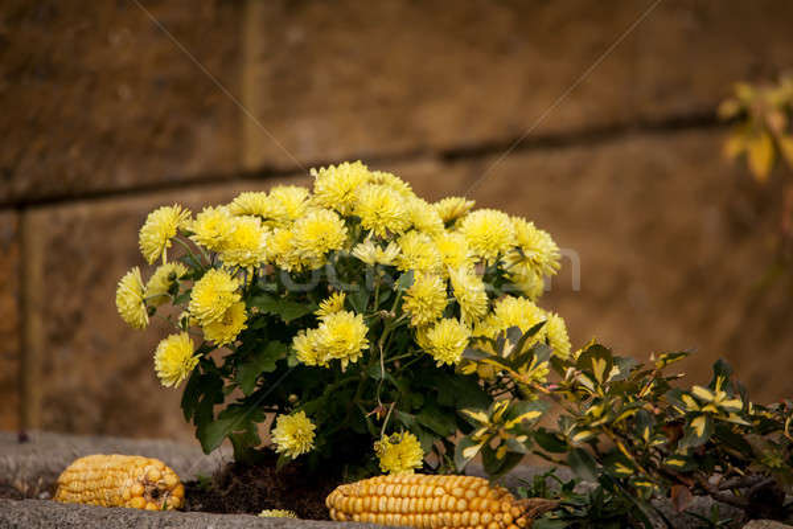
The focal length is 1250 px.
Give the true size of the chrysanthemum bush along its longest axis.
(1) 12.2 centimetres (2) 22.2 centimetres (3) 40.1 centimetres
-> 3
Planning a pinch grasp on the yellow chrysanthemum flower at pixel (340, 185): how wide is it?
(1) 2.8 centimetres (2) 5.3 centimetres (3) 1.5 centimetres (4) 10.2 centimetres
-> 2
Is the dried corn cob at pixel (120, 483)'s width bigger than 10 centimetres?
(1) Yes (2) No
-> 2
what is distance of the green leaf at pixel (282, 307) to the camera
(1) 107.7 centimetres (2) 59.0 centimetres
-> 1
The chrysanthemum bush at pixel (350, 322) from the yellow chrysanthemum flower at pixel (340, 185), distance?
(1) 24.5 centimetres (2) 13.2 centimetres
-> 2
